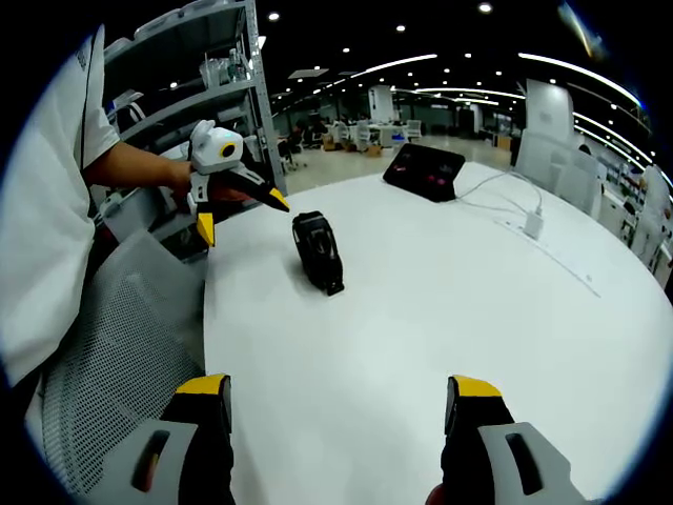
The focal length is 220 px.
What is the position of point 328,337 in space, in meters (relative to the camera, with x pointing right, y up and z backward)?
(-0.011, -0.074, -0.226)

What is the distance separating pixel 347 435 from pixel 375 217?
0.362m

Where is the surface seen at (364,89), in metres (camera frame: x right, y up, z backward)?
(0.656, 4.647, -4.473)

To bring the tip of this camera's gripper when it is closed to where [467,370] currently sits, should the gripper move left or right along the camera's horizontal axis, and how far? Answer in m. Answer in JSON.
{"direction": "right", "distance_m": 0.119}

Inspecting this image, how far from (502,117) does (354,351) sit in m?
5.931

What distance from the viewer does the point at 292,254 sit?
36.0cm

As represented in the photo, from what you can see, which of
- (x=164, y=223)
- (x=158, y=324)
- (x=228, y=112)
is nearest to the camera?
(x=158, y=324)

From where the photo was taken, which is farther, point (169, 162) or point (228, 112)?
point (228, 112)

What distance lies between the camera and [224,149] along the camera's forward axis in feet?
0.891

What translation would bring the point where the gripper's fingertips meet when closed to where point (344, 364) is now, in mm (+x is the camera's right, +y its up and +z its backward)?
(1, -32, -75)

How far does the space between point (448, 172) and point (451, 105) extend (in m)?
5.957

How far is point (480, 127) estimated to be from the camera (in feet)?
12.931

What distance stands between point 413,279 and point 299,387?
19.0cm

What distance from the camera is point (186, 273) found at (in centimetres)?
33.1

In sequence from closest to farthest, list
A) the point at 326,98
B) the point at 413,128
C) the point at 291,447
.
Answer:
the point at 291,447 < the point at 413,128 < the point at 326,98

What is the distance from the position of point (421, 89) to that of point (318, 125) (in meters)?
2.907

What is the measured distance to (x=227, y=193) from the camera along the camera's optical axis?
333 mm

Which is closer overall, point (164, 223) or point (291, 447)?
point (291, 447)

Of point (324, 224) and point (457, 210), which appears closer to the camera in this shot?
point (324, 224)

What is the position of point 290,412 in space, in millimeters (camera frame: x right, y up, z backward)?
(-43, -131, -165)

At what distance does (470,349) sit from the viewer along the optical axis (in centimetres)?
18.8

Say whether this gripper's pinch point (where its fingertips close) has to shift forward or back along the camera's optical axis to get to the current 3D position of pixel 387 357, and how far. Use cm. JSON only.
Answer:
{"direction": "forward", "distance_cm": 7.5}

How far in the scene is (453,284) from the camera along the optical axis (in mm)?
260

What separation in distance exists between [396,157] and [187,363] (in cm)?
70.6

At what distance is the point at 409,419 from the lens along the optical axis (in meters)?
0.149

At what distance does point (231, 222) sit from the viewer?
53.7 centimetres

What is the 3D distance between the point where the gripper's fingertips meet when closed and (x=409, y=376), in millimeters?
91
